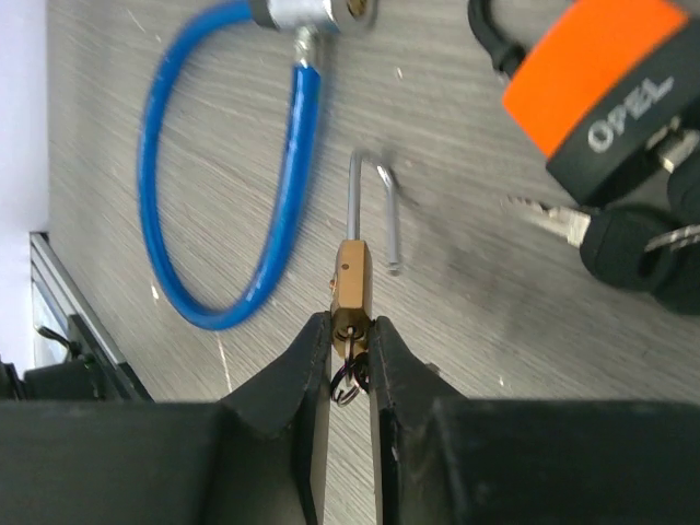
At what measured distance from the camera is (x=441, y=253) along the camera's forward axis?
0.178m

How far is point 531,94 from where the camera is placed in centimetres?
12.8

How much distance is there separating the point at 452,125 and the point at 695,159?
3.16 inches

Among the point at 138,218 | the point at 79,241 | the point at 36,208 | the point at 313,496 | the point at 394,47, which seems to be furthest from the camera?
the point at 36,208

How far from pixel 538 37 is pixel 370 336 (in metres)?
0.103

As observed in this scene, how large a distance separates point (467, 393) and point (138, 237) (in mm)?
316

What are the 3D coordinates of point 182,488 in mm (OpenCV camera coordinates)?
(-12, 16, 33)

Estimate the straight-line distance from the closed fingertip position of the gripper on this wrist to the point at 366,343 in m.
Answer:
0.016

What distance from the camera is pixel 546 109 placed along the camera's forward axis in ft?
0.409

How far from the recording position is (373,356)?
11.3cm

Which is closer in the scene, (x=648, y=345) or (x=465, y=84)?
(x=648, y=345)

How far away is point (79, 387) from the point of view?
1.508 ft

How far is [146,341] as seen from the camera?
1.337ft

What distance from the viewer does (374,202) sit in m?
0.200

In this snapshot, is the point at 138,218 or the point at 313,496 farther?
the point at 138,218

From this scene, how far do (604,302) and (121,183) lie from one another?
38.9 cm

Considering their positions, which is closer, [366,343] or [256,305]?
[366,343]

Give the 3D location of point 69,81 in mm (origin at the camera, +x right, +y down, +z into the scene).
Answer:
(-283, -183, 481)

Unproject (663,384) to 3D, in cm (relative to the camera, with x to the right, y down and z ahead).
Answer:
(8.7, 3.4, 12.9)

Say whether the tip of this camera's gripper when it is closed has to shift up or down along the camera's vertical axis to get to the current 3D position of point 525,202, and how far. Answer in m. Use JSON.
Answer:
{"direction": "up", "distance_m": 0.039}

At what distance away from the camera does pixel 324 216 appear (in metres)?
0.224

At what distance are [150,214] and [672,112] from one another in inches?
13.22

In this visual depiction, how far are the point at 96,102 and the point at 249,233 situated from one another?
26.5cm

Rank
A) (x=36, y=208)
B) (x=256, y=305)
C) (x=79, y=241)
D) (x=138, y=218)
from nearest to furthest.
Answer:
(x=256, y=305), (x=138, y=218), (x=79, y=241), (x=36, y=208)

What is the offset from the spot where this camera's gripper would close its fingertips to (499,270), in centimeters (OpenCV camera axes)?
(5.2, -1.7, 1.2)

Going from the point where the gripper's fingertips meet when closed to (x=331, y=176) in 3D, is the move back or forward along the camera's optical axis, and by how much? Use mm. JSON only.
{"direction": "forward", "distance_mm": 67}

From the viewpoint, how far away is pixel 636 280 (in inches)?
4.82
